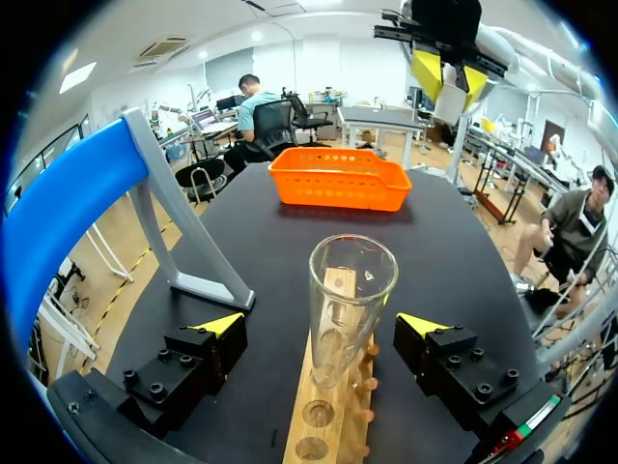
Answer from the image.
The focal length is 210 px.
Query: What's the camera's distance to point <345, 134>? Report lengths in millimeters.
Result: Roughly 2364 mm.
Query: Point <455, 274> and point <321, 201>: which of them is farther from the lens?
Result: Point <321, 201>.
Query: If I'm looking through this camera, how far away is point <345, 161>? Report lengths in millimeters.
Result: Roughly 487 mm.
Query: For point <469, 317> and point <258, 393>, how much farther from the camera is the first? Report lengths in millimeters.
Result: Roughly 53 mm.
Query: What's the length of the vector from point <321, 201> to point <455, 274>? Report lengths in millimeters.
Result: Roughly 301 mm.
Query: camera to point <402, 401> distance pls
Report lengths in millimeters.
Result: Roughly 162 mm.
